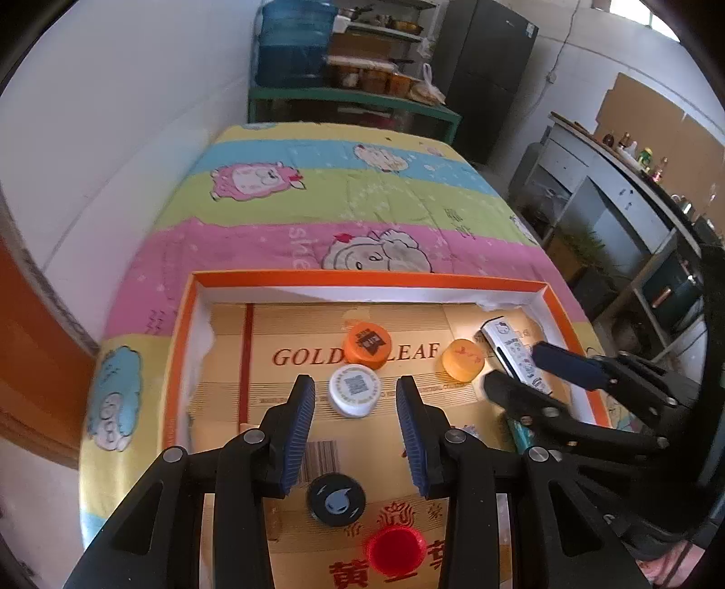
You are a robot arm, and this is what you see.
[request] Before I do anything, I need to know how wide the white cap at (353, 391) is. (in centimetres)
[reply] 2.9 cm
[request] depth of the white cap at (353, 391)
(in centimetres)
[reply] 15.0 cm
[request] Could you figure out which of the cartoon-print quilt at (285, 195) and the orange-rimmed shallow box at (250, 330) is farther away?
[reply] The cartoon-print quilt
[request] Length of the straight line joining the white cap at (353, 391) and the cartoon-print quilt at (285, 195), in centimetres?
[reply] 23.4 cm
